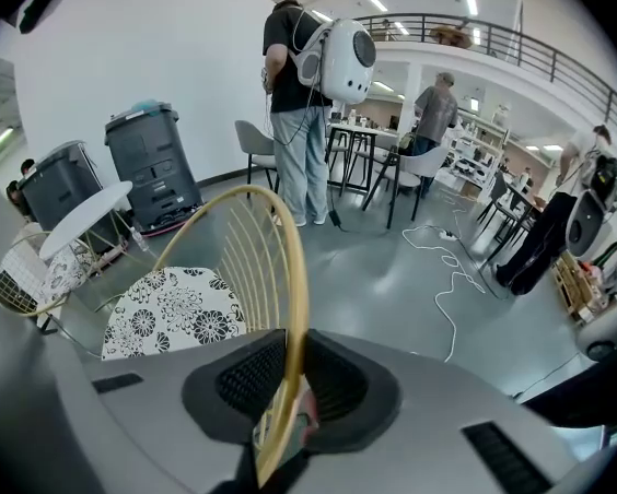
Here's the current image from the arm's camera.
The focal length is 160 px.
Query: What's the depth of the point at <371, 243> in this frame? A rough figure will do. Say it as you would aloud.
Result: Four feet.
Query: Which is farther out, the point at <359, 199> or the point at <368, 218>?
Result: The point at <359, 199>.
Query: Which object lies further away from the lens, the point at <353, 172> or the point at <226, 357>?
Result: The point at <353, 172>.
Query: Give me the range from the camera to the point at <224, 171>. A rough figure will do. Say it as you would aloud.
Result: Seven feet.
